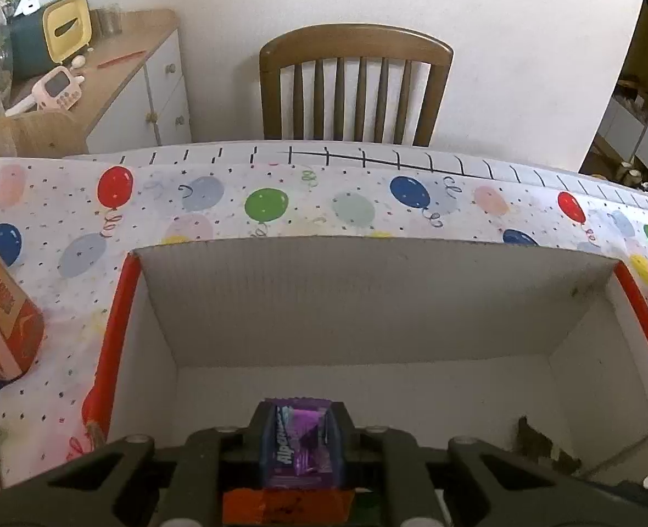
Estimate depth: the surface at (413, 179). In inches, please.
about 15.7 inches

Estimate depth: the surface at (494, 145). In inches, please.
about 44.3 inches

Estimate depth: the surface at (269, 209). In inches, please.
about 13.9 inches

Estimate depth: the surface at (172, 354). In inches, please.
about 8.9 inches

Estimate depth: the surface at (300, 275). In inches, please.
about 7.7 inches

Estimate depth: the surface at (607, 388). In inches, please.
about 7.7 inches

